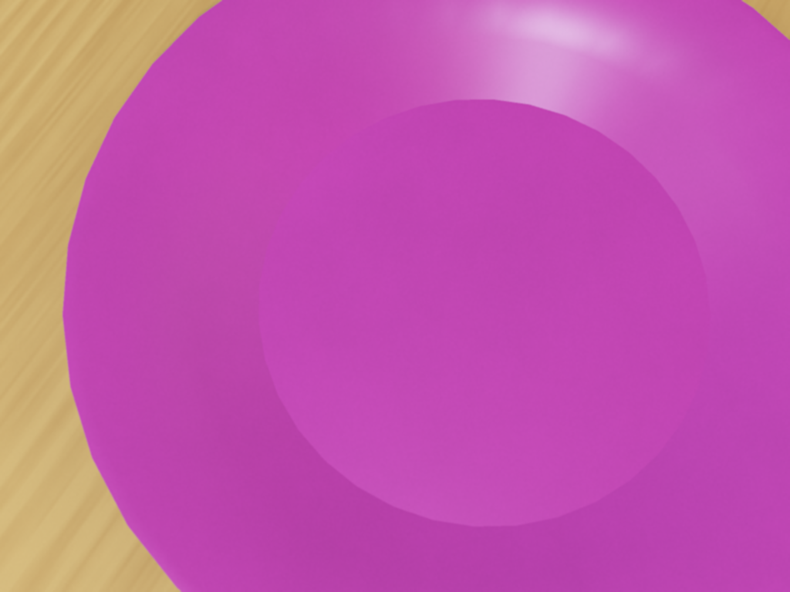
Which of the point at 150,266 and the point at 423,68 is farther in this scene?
the point at 423,68

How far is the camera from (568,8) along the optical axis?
272 millimetres

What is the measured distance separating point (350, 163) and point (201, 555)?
0.321 ft

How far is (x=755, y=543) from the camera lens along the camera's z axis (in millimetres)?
229

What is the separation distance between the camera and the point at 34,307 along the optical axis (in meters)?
0.261

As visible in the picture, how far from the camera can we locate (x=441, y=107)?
0.274 m

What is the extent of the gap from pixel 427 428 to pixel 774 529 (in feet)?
0.243

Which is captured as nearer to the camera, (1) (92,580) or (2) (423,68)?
(1) (92,580)

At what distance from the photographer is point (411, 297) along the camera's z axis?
0.258m

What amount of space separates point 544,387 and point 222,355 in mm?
71

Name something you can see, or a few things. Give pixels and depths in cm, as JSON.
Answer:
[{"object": "plate", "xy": [446, 298], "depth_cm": 25.8}]

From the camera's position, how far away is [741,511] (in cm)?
23.4

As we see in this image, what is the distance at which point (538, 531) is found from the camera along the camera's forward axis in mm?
240

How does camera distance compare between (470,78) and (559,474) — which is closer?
(559,474)

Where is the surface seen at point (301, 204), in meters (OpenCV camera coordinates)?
(-0.022, -0.021, 0.266)

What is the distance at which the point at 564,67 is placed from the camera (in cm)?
27.3

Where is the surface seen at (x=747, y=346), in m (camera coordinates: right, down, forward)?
(0.078, 0.011, 0.251)

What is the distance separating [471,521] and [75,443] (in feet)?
0.289
